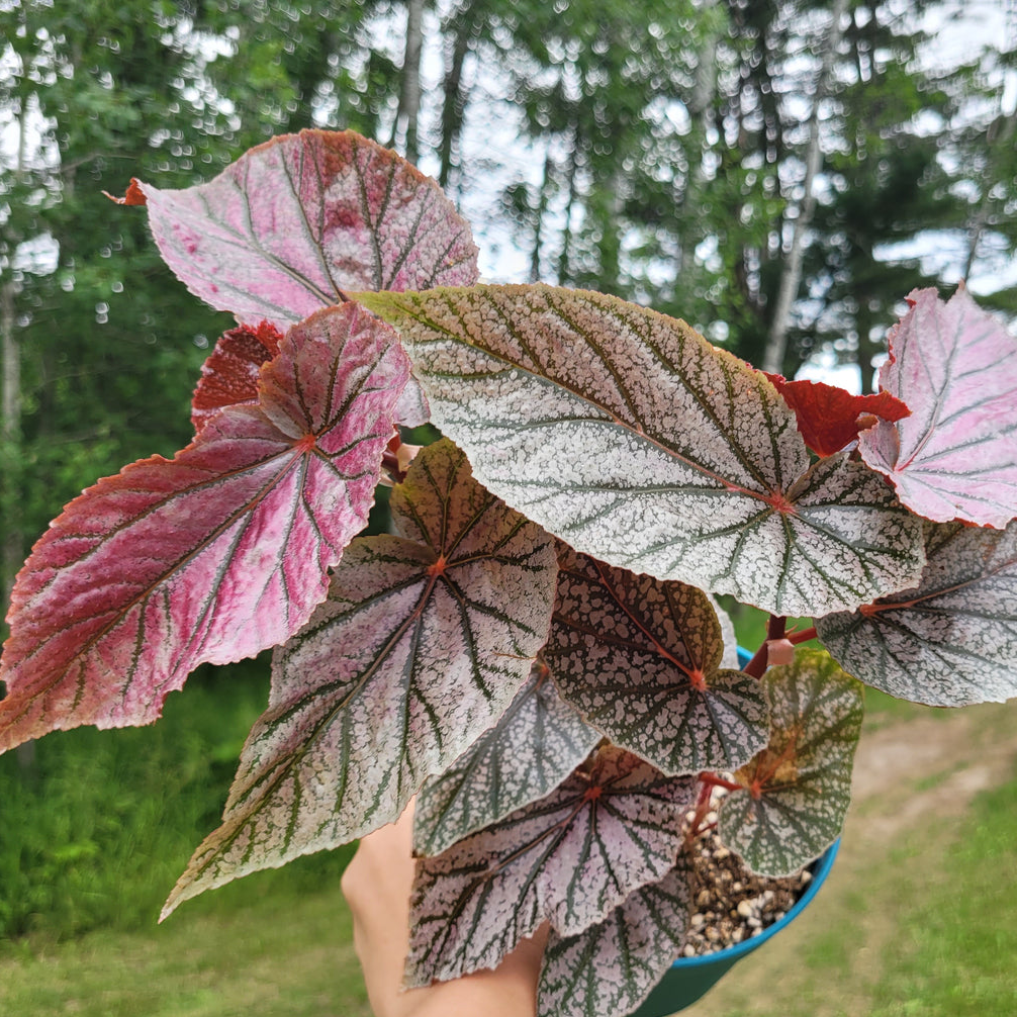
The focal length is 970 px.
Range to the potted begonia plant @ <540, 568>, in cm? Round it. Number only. 23
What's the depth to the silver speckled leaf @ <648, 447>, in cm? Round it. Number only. 22
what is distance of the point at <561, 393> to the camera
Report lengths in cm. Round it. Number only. 22
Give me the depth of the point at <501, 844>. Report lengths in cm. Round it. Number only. 31
